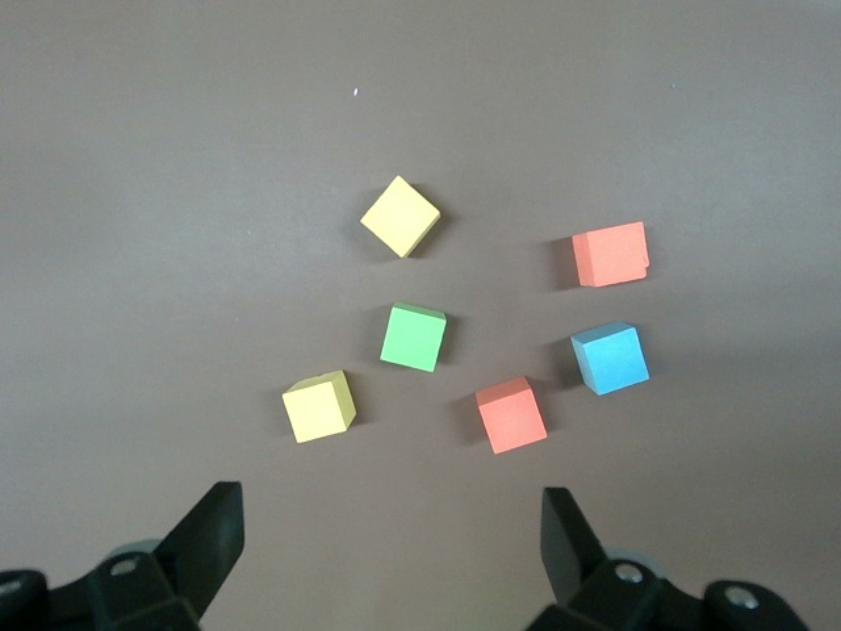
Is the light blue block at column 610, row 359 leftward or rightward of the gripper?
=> right
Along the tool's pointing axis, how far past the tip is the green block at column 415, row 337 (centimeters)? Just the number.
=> 40.0
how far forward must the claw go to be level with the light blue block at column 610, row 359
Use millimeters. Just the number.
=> 394
